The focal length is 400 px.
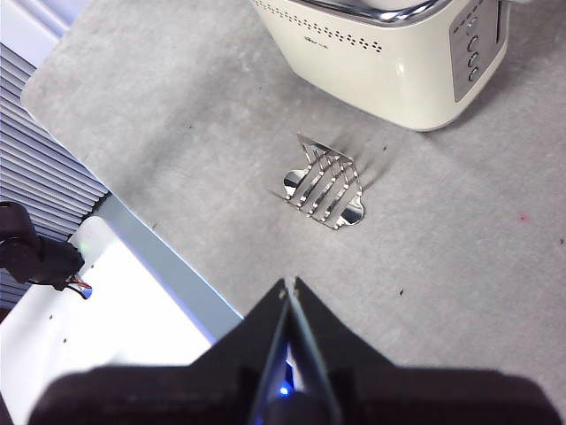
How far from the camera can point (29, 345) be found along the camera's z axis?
0.569 m

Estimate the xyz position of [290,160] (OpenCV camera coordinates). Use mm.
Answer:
(1, -64, 505)

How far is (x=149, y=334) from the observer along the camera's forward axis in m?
0.496

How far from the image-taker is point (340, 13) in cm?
32.2

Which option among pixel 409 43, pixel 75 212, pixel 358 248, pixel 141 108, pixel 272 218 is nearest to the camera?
pixel 409 43

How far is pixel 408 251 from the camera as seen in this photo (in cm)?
40.8

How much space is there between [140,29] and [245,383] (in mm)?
807

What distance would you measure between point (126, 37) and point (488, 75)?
2.071 feet

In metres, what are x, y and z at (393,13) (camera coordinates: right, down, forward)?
(0.076, -0.145, 0.295)

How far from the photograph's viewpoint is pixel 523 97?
1.362 ft

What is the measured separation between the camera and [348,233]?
441mm

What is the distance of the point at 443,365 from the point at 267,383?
1.078 feet

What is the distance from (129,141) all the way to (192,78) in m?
0.141

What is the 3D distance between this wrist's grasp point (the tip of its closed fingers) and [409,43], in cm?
26.1

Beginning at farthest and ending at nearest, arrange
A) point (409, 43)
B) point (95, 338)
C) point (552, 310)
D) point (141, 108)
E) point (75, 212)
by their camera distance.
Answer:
1. point (75, 212)
2. point (141, 108)
3. point (95, 338)
4. point (552, 310)
5. point (409, 43)

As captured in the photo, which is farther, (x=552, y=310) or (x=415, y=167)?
(x=415, y=167)

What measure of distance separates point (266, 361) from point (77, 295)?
0.571 m

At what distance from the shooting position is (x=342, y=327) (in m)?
0.096

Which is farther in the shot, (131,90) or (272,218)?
(131,90)

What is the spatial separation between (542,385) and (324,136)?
334 millimetres

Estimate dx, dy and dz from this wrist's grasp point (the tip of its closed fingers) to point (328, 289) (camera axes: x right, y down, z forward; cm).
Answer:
(4.0, 5.5, 30.4)

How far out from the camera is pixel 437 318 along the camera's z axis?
37.6cm

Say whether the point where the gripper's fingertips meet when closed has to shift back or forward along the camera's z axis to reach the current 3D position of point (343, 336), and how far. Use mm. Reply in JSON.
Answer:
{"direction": "back", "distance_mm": 32}

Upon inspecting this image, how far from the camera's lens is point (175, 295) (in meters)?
0.510

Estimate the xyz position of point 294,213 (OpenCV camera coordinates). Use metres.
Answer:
(0.005, 0.003, 0.476)

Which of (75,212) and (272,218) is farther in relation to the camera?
(75,212)

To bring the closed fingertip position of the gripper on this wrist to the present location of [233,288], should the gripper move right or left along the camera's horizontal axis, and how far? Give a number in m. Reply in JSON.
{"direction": "left", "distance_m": 0.068}
